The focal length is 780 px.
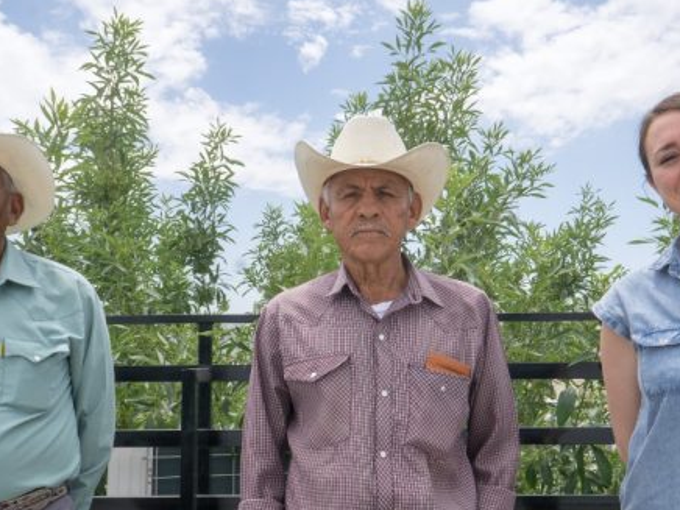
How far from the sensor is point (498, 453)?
180 centimetres

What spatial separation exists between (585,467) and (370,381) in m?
1.24

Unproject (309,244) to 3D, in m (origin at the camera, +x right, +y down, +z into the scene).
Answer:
(-0.16, -0.06, 4.23)

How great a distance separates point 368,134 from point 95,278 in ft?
9.39

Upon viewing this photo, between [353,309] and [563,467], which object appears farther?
[563,467]

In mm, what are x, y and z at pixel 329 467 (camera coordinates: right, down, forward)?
(-22, 464, 1674)

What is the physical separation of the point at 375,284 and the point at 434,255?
2359 millimetres

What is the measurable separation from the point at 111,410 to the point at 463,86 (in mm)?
3998

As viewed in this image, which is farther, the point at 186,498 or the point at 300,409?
the point at 186,498

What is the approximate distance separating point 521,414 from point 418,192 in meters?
1.68

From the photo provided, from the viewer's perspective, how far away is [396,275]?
1.88 m

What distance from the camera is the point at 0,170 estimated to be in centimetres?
211

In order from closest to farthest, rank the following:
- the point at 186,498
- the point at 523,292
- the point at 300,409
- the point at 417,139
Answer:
the point at 300,409 → the point at 186,498 → the point at 523,292 → the point at 417,139

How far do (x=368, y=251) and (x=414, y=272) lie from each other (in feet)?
0.51

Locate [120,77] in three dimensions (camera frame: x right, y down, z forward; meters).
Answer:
(-1.43, -1.16, 5.24)

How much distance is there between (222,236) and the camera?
5.59m

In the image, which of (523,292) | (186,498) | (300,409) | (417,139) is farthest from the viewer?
(417,139)

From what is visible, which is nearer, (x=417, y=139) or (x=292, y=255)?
(x=292, y=255)

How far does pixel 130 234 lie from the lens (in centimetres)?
475

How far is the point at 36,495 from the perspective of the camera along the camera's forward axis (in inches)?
72.2

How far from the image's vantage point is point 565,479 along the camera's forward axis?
2594mm

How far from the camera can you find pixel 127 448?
263 cm

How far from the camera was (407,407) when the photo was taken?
5.60 ft
